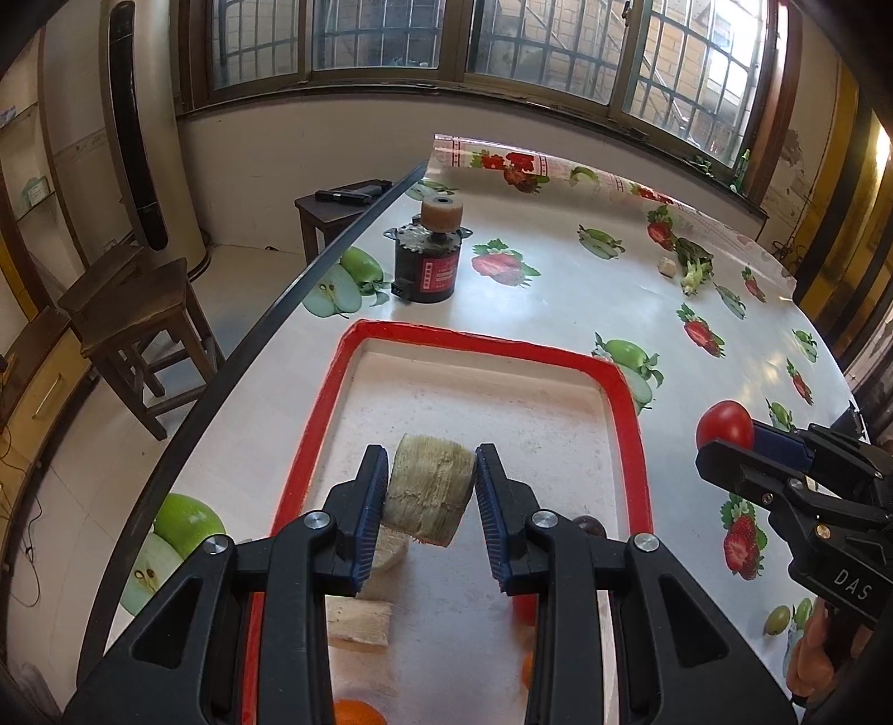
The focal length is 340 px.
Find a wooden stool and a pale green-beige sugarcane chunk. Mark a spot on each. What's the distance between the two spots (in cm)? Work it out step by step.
Wooden stool: pixel (159, 300), depth ≈ 70.3 cm
Pale green-beige sugarcane chunk: pixel (429, 489), depth ≈ 10.3 cm
Gap across the image ≈ 75.2 cm
Depth gap = 70.3 − 10.3 = 60.0 cm
Straight-line distance = √(gap across the image² + depth gap²) = √(75.2² + 60.0²) = 96.2 cm
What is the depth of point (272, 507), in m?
0.18
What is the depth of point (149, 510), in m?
0.14
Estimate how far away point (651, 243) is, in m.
0.47
